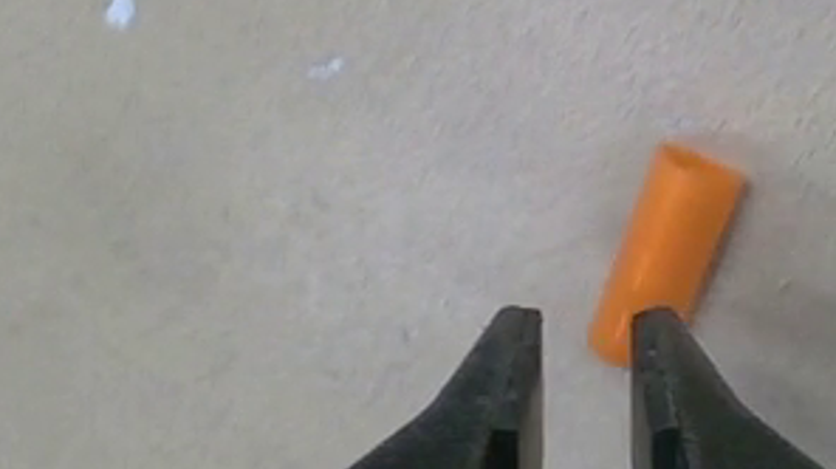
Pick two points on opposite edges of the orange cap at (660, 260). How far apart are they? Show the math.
Real span ~ 1.3 cm
Edge pixels: (623, 246), (710, 279)
Apparent span = sqrt((710 - 623)**2 + (279 - 246)**2) = 93 px
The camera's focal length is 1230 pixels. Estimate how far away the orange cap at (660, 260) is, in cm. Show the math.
Distance from the camera = focal length * real span / apparent span = 1230 * 1.3 / 93 = 17.2 cm
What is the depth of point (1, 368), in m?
0.213
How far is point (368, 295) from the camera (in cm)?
19.0
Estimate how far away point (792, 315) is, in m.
0.172
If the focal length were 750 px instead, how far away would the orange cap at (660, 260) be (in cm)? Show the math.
Distance from the camera = focal length * real span / apparent span = 750 * 1.3 / 93 = 10.5 cm
